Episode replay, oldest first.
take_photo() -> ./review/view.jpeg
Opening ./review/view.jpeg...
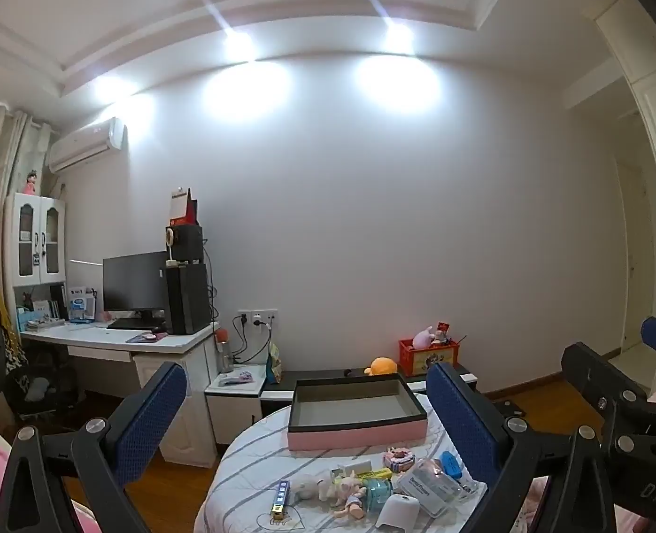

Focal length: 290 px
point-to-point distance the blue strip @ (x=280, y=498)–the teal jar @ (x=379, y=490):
14.8 centimeters
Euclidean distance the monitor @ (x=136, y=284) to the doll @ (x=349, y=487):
166.6 centimeters
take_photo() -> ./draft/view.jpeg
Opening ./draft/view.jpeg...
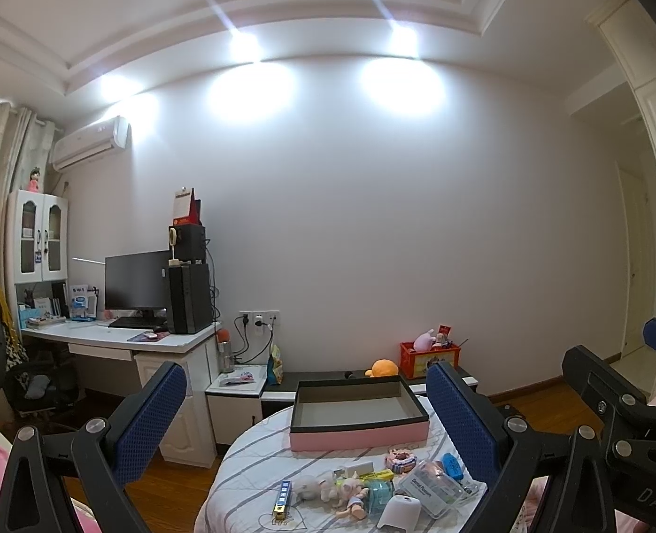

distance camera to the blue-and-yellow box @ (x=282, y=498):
32.4 centimeters
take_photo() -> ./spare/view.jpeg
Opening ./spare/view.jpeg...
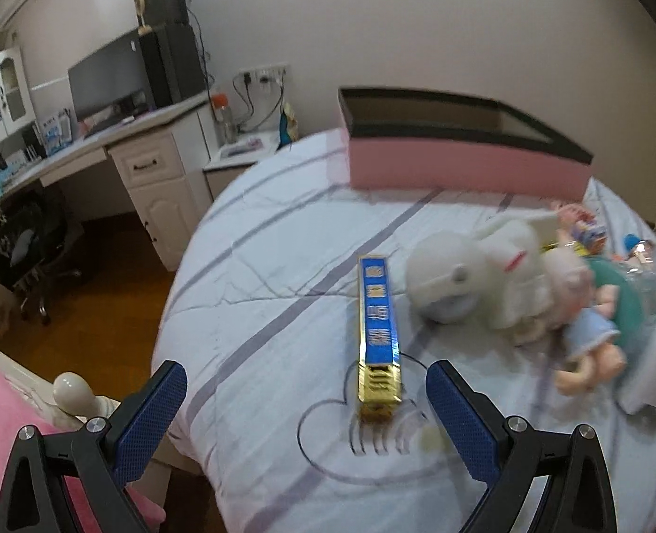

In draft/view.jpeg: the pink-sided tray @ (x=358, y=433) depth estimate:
48.2 centimeters
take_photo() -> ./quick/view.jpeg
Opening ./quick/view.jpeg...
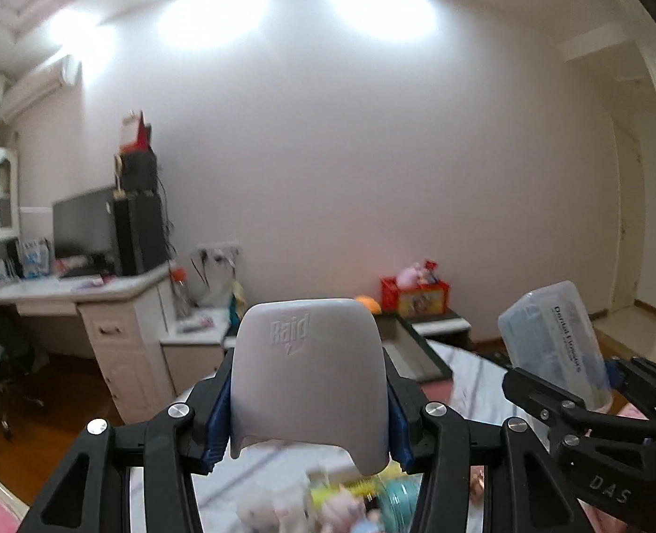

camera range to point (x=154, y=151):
127.9 centimeters
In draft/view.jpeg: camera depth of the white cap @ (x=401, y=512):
26.5 centimeters
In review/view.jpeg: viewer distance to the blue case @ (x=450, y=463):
36.2 centimeters
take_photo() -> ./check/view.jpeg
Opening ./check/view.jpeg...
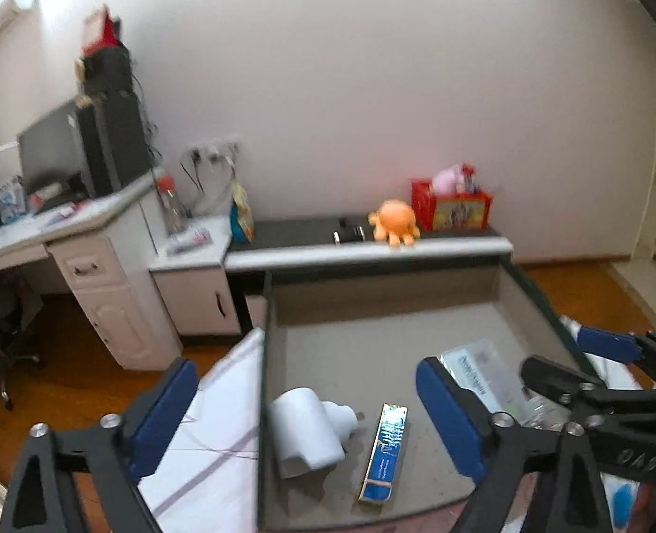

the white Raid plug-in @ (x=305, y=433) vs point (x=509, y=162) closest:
the white Raid plug-in @ (x=305, y=433)
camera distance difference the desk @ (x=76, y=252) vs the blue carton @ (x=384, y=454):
50.2 centimeters
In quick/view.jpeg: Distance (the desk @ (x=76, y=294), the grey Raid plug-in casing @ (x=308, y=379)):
127.8 centimeters
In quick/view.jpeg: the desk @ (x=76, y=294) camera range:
84.6 centimeters
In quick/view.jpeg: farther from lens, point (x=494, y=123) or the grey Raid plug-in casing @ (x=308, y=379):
point (x=494, y=123)
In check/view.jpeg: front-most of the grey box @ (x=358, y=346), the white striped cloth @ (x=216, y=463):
the white striped cloth
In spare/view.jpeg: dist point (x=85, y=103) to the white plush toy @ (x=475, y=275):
176.2 centimeters
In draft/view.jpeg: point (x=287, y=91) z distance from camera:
168.7 centimeters
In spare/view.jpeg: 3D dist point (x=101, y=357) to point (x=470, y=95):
146.4 centimeters
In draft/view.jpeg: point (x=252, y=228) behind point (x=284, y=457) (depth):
122.6 centimeters
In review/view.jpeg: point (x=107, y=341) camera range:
114.0 centimeters
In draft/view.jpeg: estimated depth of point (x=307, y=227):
168.3 centimeters
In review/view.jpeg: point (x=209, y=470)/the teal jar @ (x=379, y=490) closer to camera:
the teal jar @ (x=379, y=490)
